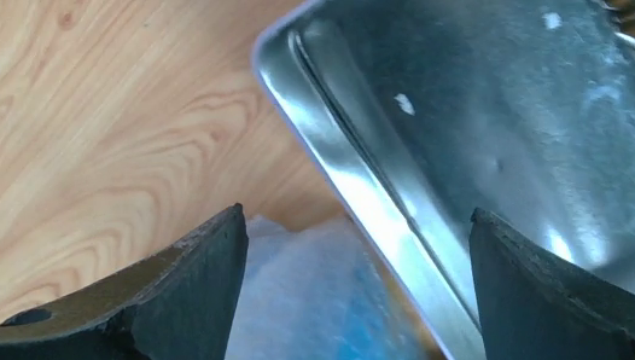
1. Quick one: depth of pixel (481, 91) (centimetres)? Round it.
Its depth is about 19 centimetres.
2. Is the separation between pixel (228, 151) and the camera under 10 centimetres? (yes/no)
No
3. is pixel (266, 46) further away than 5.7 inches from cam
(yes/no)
Yes
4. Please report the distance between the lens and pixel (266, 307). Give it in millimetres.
That's 187 millimetres.
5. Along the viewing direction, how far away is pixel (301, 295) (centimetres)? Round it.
About 19 centimetres from the camera.
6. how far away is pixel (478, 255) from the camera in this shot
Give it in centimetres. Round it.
That's 13 centimetres.
